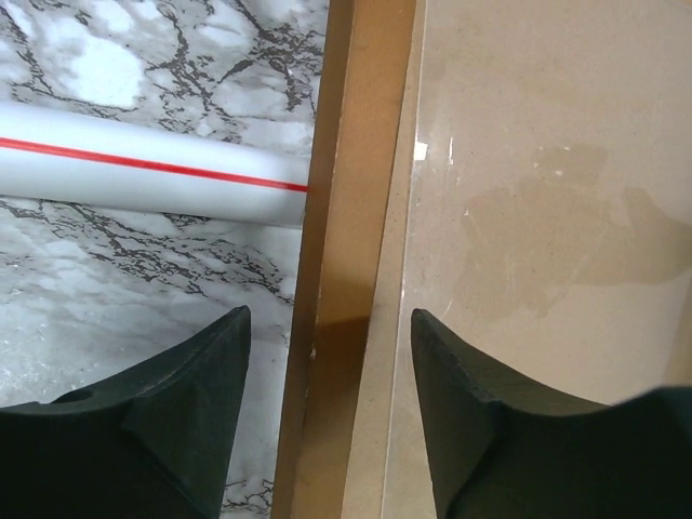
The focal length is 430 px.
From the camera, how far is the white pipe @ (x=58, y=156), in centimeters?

10.9 centimeters

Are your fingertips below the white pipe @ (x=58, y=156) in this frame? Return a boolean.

True

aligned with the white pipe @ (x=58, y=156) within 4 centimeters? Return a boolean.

False

